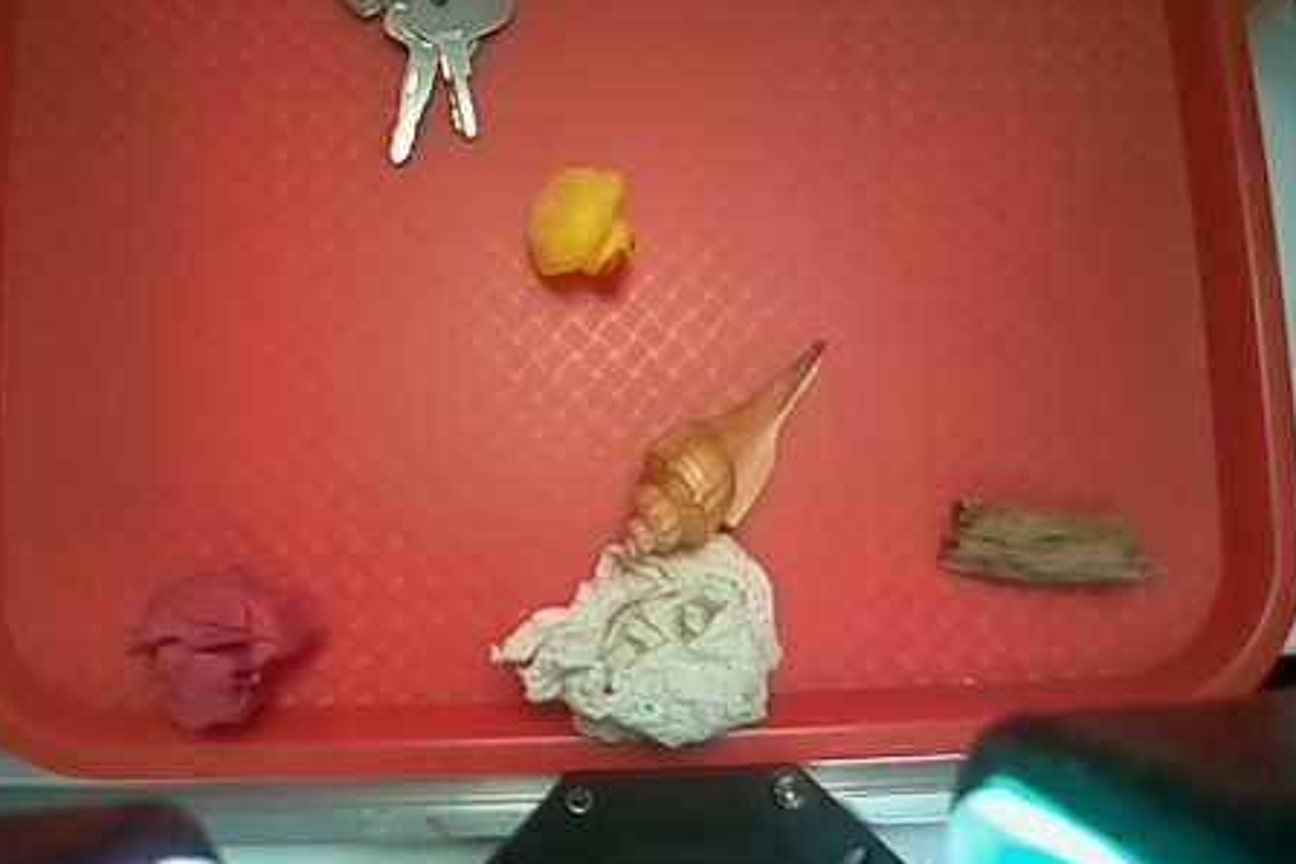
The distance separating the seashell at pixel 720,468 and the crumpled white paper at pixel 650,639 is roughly 2.1 inches.
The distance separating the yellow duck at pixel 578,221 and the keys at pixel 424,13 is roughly 3.4 inches.
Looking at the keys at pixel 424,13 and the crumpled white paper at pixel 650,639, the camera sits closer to the crumpled white paper.
